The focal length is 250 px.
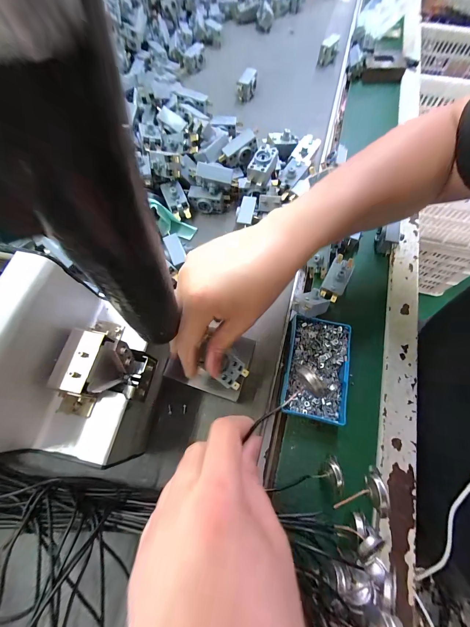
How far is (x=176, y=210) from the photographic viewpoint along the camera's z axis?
13.79 inches

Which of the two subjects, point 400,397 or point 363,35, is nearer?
point 400,397

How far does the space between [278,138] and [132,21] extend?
390 millimetres

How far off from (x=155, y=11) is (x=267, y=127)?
0.983ft

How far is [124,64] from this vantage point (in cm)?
44.6

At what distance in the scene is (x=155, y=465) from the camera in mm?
250

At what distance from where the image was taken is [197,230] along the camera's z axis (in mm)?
353

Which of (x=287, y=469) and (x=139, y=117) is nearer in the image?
(x=287, y=469)

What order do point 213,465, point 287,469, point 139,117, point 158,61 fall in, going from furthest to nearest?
point 158,61 → point 139,117 → point 287,469 → point 213,465

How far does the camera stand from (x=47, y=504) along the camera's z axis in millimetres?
215

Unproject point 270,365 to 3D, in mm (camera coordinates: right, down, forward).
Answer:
(42, 60, 293)

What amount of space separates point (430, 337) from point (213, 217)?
1.055ft

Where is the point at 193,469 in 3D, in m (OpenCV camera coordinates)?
(-0.023, 0.088, 0.141)

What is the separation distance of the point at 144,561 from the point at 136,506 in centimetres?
11.1

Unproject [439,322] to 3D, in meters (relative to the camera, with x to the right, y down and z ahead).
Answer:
(0.240, 0.011, 0.295)

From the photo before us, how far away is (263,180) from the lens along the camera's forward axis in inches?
13.26

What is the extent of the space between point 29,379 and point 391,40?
964mm

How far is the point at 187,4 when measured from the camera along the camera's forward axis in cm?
51.6

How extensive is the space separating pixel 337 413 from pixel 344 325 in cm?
10.2

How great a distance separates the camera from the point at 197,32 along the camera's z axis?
1.658ft

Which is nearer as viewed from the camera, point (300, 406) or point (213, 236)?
point (300, 406)

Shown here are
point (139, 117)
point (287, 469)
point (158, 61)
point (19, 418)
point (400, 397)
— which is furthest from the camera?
point (158, 61)

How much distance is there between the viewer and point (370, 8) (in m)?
0.56
